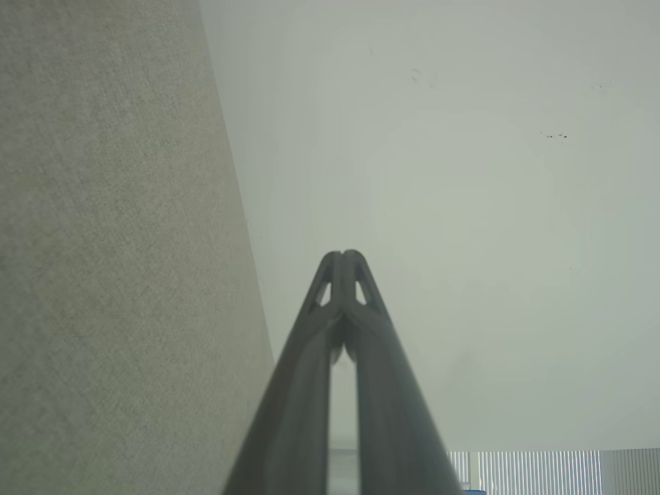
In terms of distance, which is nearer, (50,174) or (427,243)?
(50,174)

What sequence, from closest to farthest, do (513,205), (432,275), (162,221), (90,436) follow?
(90,436) → (162,221) → (513,205) → (432,275)

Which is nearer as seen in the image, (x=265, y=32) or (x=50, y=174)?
(x=50, y=174)

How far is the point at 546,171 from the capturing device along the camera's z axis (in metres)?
0.515

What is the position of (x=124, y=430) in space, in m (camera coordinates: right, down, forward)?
(-0.124, 0.111, 0.212)

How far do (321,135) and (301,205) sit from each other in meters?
0.126

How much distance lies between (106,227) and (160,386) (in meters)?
0.119

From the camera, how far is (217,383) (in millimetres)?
327

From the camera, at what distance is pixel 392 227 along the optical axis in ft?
1.944

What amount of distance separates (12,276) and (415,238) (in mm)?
536

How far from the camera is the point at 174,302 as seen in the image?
25.6 centimetres

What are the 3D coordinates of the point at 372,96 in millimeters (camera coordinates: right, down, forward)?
(65, -230, 503)

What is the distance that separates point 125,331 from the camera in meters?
0.209

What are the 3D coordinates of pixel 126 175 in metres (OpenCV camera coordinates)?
(-0.119, -0.042, 0.204)

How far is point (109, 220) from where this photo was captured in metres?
0.193

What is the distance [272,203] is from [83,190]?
1.407 ft

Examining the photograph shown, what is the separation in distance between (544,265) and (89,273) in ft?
2.150

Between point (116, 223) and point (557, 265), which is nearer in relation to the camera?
point (116, 223)

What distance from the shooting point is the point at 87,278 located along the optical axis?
18.1cm

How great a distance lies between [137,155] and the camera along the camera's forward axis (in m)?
0.212

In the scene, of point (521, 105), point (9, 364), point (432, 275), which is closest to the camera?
point (9, 364)

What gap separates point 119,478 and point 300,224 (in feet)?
1.459

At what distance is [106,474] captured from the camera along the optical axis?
200 mm
